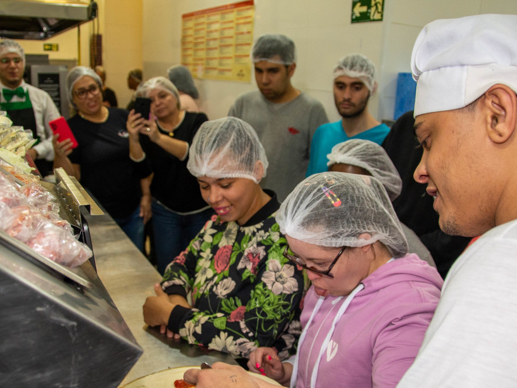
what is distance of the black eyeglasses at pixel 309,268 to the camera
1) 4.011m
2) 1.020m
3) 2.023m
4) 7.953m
2) 1.020m
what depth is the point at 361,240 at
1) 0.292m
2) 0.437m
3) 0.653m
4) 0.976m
4) 0.976m
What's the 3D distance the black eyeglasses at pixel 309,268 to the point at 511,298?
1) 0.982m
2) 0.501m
2) 0.501m
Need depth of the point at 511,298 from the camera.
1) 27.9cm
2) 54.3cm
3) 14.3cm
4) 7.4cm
2) 54.3cm
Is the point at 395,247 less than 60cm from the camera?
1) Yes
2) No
2) No
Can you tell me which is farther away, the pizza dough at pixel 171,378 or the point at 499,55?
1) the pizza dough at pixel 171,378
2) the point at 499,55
1) the pizza dough at pixel 171,378
